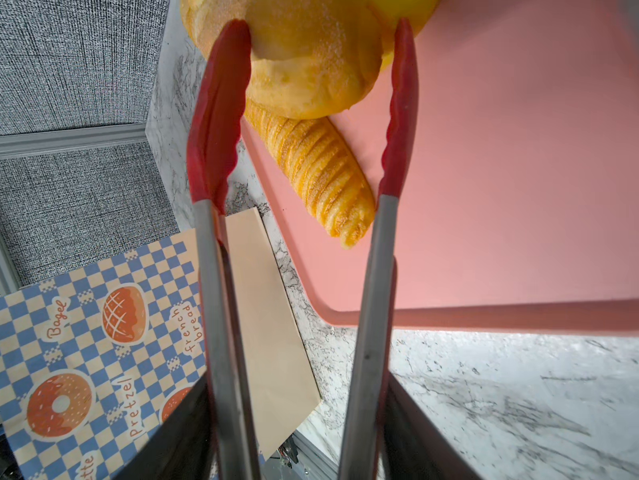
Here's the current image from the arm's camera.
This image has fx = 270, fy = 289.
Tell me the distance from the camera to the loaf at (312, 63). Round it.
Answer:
12 centimetres from the camera.
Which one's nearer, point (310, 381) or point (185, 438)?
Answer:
It's point (185, 438).
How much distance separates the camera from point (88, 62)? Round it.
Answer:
I'd say 48 centimetres.
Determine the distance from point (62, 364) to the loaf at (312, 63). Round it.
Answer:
roughly 31 centimetres
